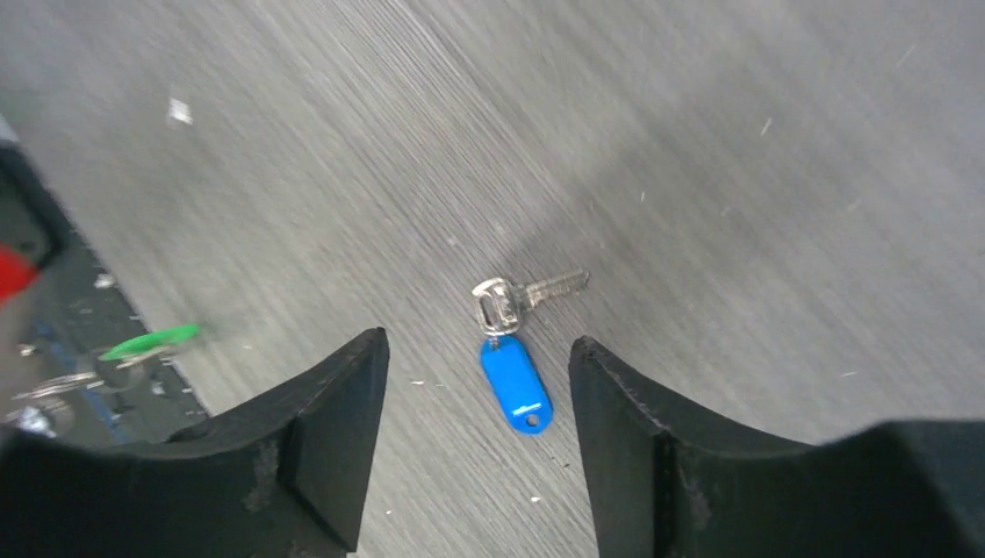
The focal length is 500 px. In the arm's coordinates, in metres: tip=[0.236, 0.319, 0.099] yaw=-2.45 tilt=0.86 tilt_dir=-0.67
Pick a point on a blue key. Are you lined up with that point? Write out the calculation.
Blue key: pixel (508, 365)
Spot straight below the gripper: (522, 319)
Offset right in the picture ≈ -0.006 m
Offset up in the picture ≈ -0.021 m
Picture right, in the arm's axes = (cos(yaw), sin(yaw)) = (cos(-2.45), sin(-2.45)) = (-0.770, -0.638)
Picture up, in the arm's axes = (-sin(yaw), cos(yaw)) = (0.638, -0.770)
Move = offset right * picture right + offset up * picture up = -0.006 * (-0.770, -0.638) + (-0.021) * (0.638, -0.770) = (-0.009, 0.020) m
Goal = tip + move = (0.236, 0.319) + (-0.009, 0.020) = (0.227, 0.339) m
Distance to move = sqrt((-0.009)^2 + 0.020^2) = 0.022 m
Lined up (within 0.02 m)? 0.022 >= 0.02, so no
